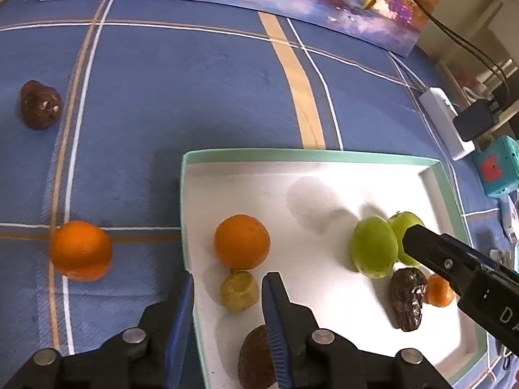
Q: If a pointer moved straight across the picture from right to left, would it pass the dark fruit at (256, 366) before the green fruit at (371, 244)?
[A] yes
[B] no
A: [B]
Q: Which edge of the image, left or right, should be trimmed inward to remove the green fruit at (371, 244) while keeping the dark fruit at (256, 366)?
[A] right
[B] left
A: [A]
